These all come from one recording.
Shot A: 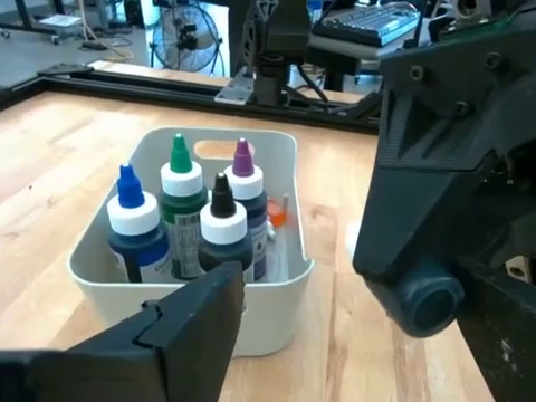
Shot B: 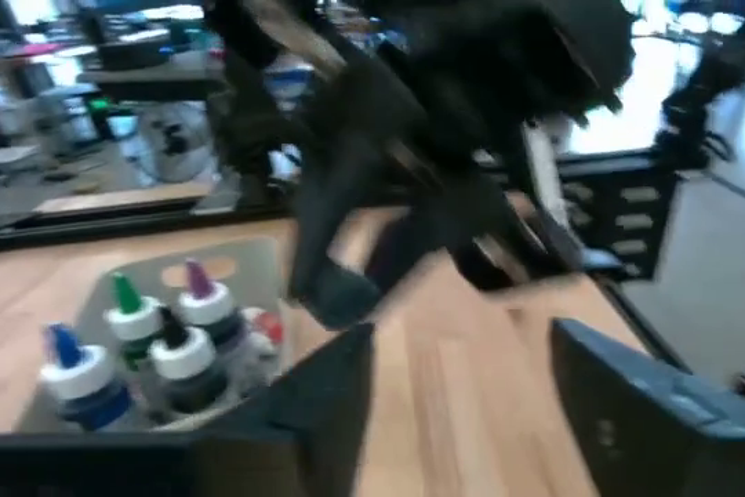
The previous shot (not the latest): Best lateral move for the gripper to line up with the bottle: left.
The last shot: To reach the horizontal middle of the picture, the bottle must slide right.
